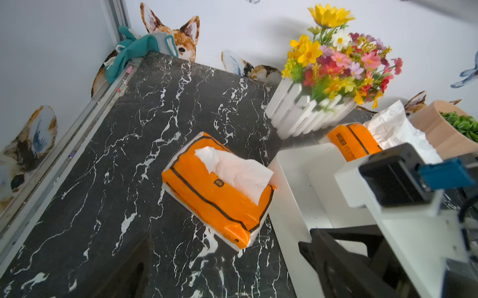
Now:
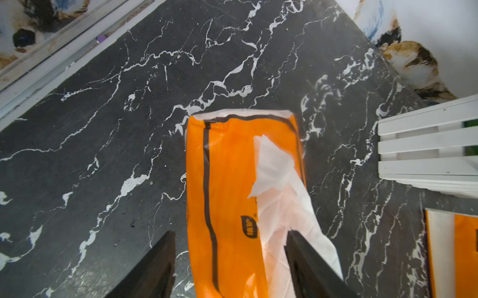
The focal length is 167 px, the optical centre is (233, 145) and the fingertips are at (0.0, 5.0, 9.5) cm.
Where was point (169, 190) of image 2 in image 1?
[153, 214]
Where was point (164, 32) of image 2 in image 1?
[113, 130]
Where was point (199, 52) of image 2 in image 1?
[139, 130]
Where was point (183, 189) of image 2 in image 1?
[162, 208]
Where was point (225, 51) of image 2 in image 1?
[154, 122]
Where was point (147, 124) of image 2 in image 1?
[122, 184]
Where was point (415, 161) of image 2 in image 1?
[286, 121]
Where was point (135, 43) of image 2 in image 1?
[97, 145]
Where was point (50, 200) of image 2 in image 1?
[75, 261]
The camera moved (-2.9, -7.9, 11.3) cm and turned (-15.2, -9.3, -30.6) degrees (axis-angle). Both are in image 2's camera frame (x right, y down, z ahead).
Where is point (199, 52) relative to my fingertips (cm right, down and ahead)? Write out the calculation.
Match in image 1: (139, 130)
Lens distortion: small
With the camera's turn undone = (139, 130) rotated by (15.2, 9.3, 30.6) degrees = (196, 46)
Disparity in y = 46 - 52 = -6 px, too small to triangulate
Estimated depth ≈ 20.3 cm
Right of the camera ≈ -4.2 cm
Down from the camera ≈ -10.7 cm
From the fingertips = (right, down, depth) - fingertips = (-4.2, -10.7, 20.3) - (0.0, 5.0, 9.5) = (-4.2, -15.7, 10.8) cm
Between the fingers? no
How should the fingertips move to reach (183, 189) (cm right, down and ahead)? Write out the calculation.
Match in image 1: (162, 208)
Lens distortion: small
With the camera's turn undone = (162, 208) rotated by (15.2, 9.3, 30.6) degrees = (184, 127)
Disparity in y = 127 - 189 = -62 px
Pixels from centre = 127 - 145 = -18 px
Depth = (focal length × move down - pixels from centre × move ahead) / disparity = (167 × (-7.9) - (-18) × 11.3) / (-62) = (-1319.3 - (-203.4)) / (-62) = -1115.9 / (-62) = 18.0 cm
Right of the camera ≈ -5.4 cm
Down from the camera ≈ 4.5 cm
From the fingertips = (right, down, depth) - fingertips = (-5.4, 4.5, 18.0) - (0.0, 5.0, 9.5) = (-5.4, -0.5, 8.5) cm
Between the fingers? no
